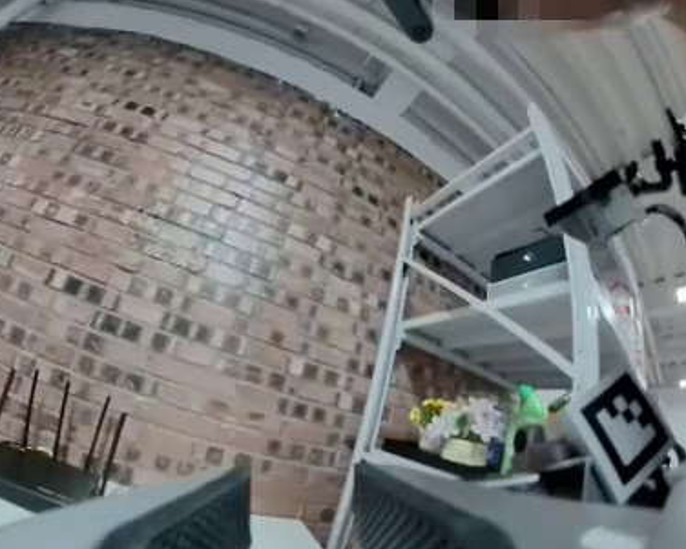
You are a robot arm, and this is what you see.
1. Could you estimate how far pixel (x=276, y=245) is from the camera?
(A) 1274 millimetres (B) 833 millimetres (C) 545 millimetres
B
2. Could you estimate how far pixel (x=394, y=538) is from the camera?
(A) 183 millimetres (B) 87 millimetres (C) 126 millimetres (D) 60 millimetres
D
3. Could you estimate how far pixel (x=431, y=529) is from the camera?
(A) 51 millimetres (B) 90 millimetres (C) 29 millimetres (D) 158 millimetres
A
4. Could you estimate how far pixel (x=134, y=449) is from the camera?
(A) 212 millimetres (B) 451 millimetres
B
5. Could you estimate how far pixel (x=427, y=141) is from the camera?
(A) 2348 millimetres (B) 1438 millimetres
B
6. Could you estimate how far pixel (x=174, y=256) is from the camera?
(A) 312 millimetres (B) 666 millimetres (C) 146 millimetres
B
